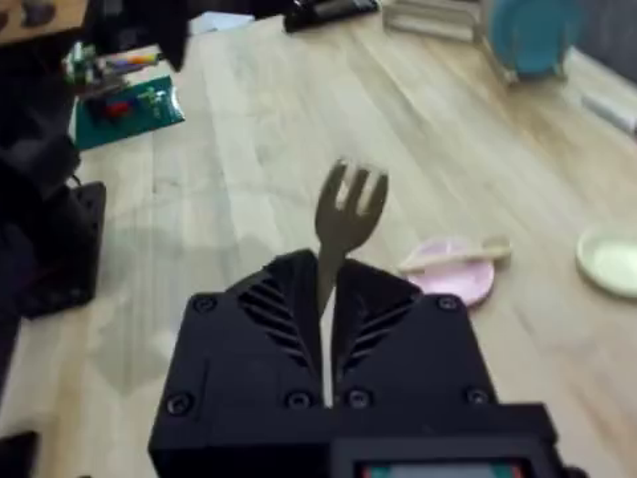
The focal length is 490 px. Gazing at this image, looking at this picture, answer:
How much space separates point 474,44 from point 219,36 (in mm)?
478

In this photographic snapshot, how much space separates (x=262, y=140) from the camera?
66.2cm

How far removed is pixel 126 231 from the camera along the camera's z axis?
1.859 ft

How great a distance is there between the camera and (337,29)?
88.4 centimetres

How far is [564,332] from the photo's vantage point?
40.4 centimetres

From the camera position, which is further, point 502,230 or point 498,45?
point 498,45

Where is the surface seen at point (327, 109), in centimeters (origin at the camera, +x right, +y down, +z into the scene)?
(1.2, -18.6, 69.6)

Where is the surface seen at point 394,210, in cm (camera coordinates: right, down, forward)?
(8.4, -3.1, 53.1)

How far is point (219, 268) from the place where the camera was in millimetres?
504

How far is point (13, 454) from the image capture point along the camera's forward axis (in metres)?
0.381

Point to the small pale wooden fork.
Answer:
[343, 239]

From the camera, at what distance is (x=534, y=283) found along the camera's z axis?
1.448ft

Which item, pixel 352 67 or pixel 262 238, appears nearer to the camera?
pixel 262 238

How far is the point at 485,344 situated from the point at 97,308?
0.368m

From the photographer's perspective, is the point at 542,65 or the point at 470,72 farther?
the point at 470,72

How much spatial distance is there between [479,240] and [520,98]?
27.4 centimetres

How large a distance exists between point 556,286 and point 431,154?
226 mm

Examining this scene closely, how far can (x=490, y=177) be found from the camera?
1.797 feet
